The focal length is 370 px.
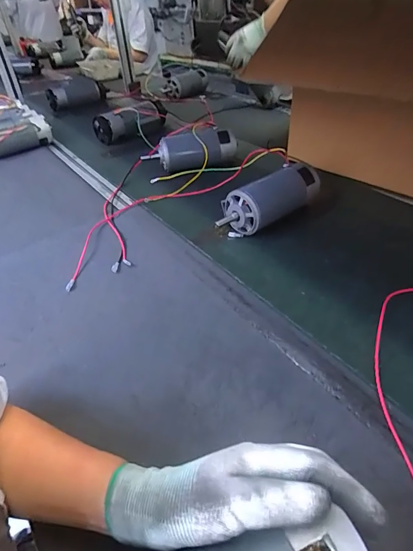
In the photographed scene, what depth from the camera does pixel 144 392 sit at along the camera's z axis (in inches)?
16.73

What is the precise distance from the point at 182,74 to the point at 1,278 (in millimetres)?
1420

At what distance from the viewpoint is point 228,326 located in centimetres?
48.9

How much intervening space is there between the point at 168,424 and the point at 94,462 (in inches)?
4.51

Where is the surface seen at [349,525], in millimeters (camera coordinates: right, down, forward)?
(91, 159, 234)

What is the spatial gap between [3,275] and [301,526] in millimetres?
586

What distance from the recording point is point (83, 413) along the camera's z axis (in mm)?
405

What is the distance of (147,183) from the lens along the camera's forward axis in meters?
0.89

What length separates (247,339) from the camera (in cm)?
47.0

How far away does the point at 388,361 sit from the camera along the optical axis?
1.385ft

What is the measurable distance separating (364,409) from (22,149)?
3.697 ft

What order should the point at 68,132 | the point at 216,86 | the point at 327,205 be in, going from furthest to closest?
1. the point at 216,86
2. the point at 68,132
3. the point at 327,205

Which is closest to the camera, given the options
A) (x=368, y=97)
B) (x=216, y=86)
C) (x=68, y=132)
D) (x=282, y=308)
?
(x=282, y=308)

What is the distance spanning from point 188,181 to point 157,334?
47.3 centimetres

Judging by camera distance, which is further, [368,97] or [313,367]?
[368,97]

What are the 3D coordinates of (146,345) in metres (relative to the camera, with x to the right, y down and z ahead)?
(-0.078, 0.091, 0.478)

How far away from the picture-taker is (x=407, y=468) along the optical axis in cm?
33.4

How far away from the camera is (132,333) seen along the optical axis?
0.49m

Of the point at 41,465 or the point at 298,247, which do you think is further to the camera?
the point at 298,247

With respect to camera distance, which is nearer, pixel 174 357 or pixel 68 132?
pixel 174 357

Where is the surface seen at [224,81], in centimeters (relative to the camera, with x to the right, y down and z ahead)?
(8.1, -84.8, 160.7)

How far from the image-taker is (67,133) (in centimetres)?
128.9

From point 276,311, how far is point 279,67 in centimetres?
45.1
